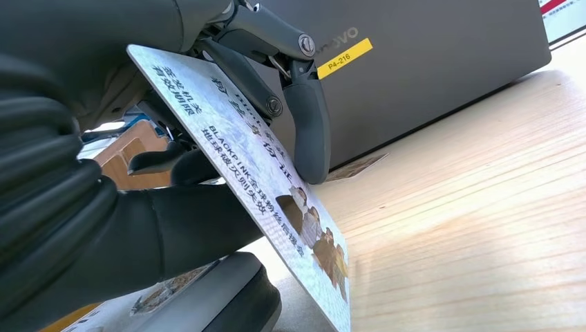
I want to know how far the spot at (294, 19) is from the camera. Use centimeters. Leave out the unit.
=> 31
